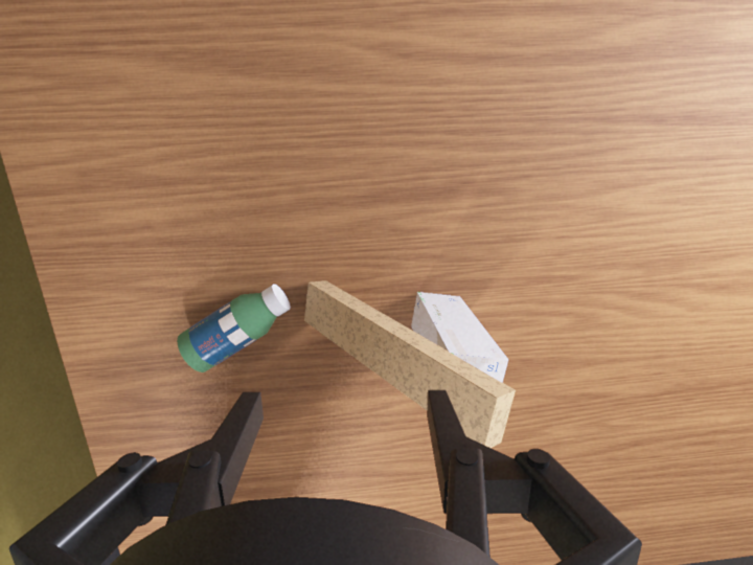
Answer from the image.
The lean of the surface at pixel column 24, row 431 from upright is 0 degrees.
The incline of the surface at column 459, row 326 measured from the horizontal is 90 degrees.
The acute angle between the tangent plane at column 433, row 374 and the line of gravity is 34 degrees.
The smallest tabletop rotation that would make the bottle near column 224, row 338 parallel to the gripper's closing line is 31 degrees.
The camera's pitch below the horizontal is 71 degrees.
